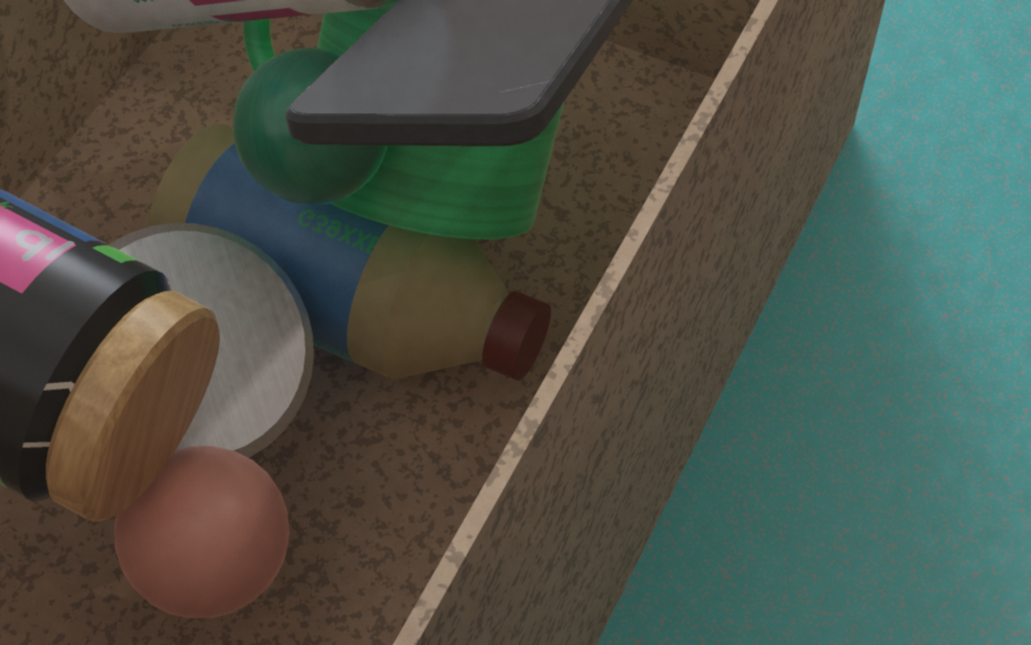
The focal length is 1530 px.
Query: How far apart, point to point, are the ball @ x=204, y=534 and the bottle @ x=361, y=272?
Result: 121 millimeters
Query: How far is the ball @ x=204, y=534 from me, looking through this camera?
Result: 455 millimeters
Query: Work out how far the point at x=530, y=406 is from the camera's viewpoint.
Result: 326 millimeters
